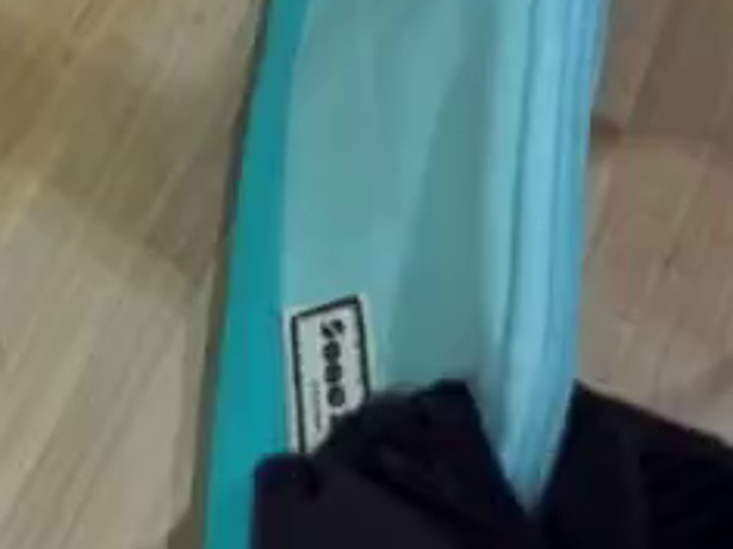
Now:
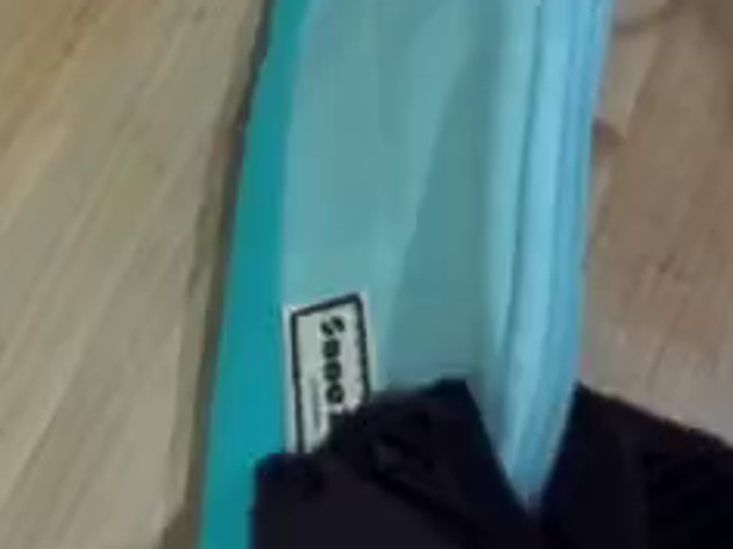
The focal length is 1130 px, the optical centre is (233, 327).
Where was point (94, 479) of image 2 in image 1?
[99, 485]
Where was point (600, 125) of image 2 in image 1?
[600, 121]
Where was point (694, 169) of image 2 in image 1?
[696, 163]
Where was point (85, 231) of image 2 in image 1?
[86, 238]
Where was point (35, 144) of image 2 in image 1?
[36, 152]
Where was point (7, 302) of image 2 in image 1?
[10, 310]
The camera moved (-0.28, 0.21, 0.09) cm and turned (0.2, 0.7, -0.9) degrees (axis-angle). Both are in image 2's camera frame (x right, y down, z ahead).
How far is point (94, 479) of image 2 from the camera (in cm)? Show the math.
Same point in image 1: (99, 485)
Lens distortion: small
With the camera's turn undone = (99, 485) rotated by (-0.2, -0.7, 0.9) degrees = (82, 487)
Disparity in x = 82 - 94 = -12 px
Pixels from centre = 82 - 233 = -151 px
Depth = (focal length * move right - pixels from centre * move ahead) / disparity = (1130 * (-0.28) - (-151) * 0.09) / (-12) = (-316.4 - (-13.59)) / (-12) = -302.81 / (-12) = 25.2 cm
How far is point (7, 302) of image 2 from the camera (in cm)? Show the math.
Same point in image 1: (10, 310)
Lens distortion: small
With the camera's turn undone = (10, 310) rotated by (-0.2, -0.7, 0.9) degrees = (-4, 310)
Disparity in x = -4 - 7 = -11 px
Pixels from centre = -4 - 233 = -237 px
Depth = (focal length * move right - pixels from centre * move ahead) / disparity = (1130 * (-0.28) - (-237) * 0.09) / (-11) = (-316.4 - (-21.33)) / (-11) = -295.07 / (-11) = 26.8 cm
